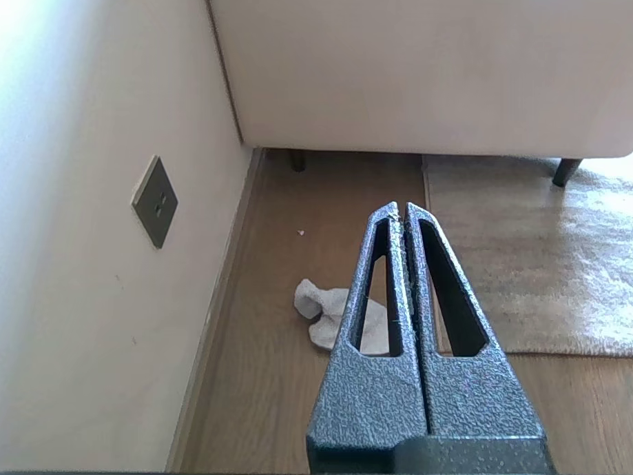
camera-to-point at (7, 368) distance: 35.1 cm
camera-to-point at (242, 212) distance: 96.8 cm
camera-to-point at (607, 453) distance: 67.4 cm
